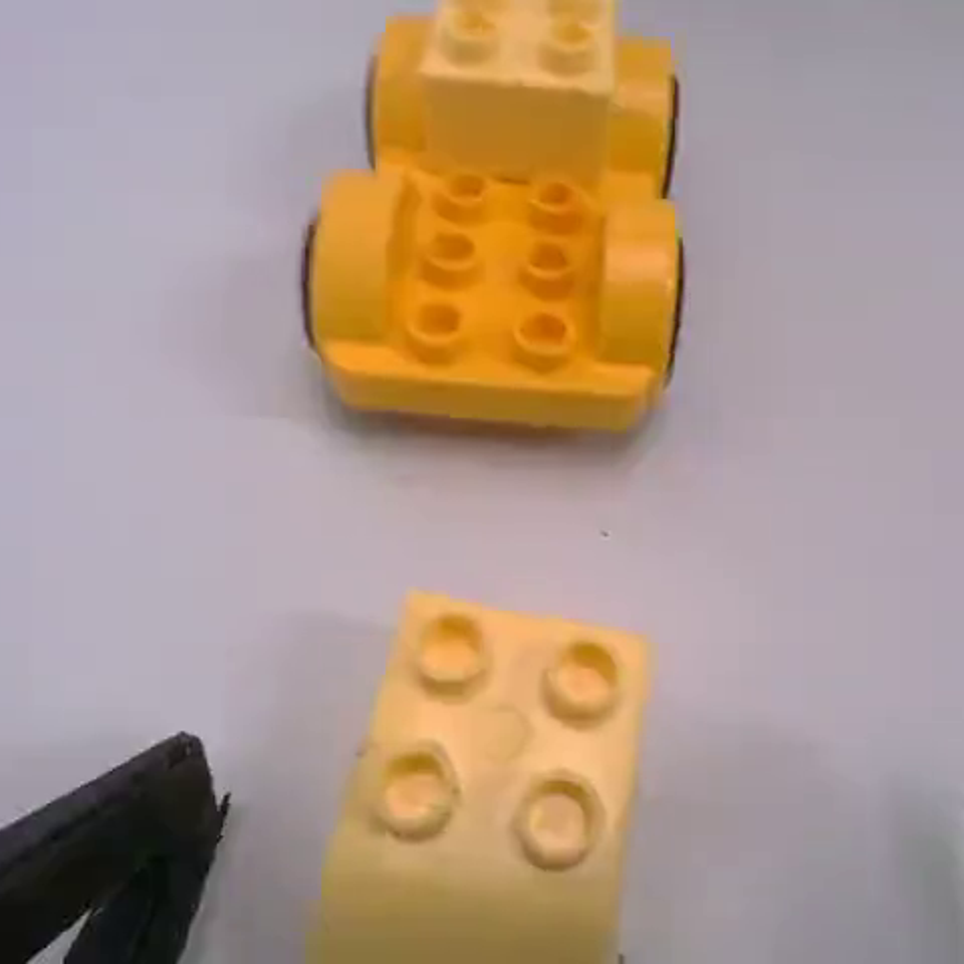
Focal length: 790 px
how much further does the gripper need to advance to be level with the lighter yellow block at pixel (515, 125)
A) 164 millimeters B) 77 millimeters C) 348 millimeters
B) 77 millimeters
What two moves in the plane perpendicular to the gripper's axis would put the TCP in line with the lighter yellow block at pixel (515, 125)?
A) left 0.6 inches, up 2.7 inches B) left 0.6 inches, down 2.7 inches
A) left 0.6 inches, up 2.7 inches
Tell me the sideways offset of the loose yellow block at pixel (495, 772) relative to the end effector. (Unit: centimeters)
left 1.2 centimeters
